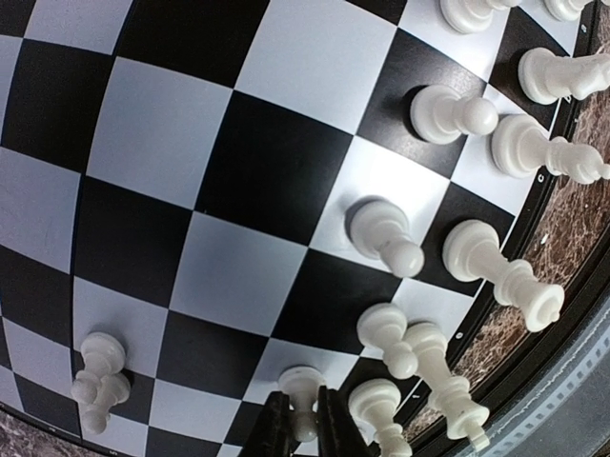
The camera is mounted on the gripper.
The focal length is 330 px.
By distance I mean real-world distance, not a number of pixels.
Measure the point at (508,139) to the point at (419,422), straight line. A rough figure will do. Use a full sentence.

The direct distance between the point at (508,139) and the point at (419,422) works out to 6 inches.

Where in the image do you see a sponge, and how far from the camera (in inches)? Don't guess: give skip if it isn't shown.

skip

How far into the scene is the white pawn near (300,381), counting from the camera? A rough figure will do. Use a full sentence. Don't guess: give skip if it isn't shown.

The white pawn near (300,381) is at a depth of 4 inches.

Estimate the distance from the camera to the point at (336,23). A rough figure will do. Use a full sentence.

Looking through the camera, the point at (336,23) is about 3 inches away.

